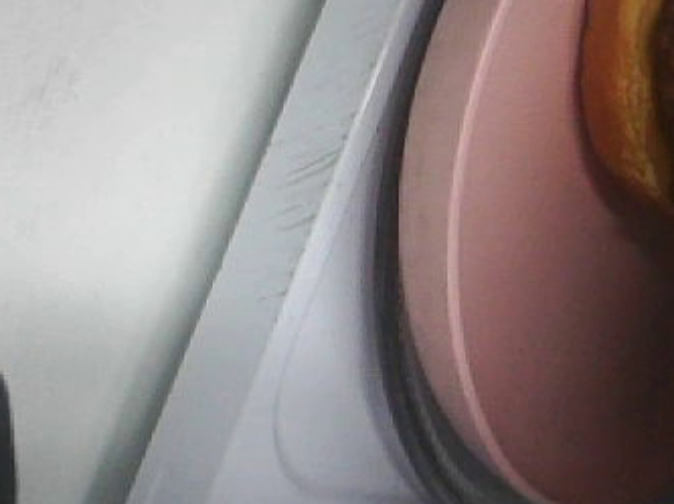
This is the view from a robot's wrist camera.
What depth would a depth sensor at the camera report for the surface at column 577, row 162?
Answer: Approximately 28.6 centimetres.
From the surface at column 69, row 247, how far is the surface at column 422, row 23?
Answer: Approximately 10.3 centimetres.
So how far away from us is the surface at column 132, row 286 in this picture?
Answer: Approximately 26.7 centimetres.
